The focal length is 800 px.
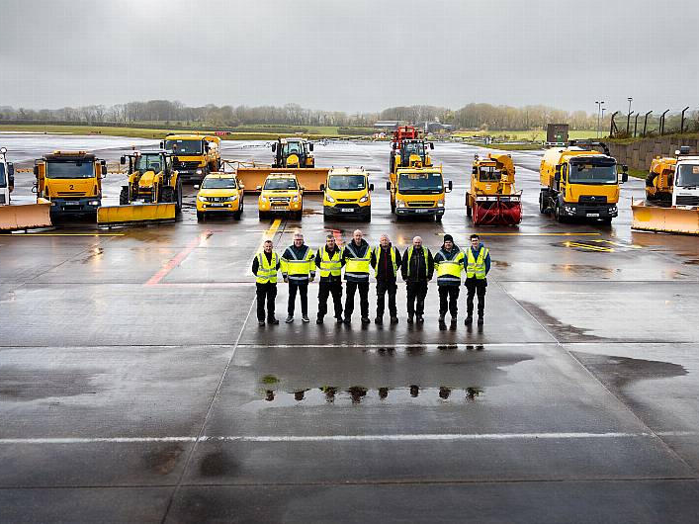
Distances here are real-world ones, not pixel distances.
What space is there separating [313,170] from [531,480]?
37.8 m

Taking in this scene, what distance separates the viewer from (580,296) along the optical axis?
17.3 m

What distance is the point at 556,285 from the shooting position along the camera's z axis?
1846 centimetres

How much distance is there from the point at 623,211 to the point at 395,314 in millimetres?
24236

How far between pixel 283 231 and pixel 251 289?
10450 millimetres

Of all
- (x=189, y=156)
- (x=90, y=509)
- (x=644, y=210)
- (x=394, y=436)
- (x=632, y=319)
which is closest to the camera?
(x=90, y=509)

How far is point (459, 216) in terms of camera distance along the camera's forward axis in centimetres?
3384

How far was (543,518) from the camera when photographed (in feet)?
24.2

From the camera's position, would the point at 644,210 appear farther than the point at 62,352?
Yes

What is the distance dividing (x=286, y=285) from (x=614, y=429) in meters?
10.2

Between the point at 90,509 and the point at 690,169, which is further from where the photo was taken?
the point at 690,169

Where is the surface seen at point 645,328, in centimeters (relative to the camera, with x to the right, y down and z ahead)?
(539, 122, 1450)

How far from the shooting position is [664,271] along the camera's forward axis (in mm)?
20435

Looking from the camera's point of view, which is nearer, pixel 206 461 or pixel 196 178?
pixel 206 461

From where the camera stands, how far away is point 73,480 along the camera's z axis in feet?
26.9

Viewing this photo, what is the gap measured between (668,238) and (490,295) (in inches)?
479

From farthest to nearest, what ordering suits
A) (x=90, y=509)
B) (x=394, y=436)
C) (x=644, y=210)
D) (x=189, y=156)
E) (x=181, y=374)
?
(x=189, y=156) → (x=644, y=210) → (x=181, y=374) → (x=394, y=436) → (x=90, y=509)

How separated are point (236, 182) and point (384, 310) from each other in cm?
1843

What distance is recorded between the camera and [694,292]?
17782mm

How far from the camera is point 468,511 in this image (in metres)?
7.51

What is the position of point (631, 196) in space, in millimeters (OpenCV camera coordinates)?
(15583, -3636, 44001)

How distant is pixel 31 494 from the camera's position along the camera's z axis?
788 cm

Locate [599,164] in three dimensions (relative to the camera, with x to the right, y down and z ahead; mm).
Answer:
(9410, -3664, 29941)
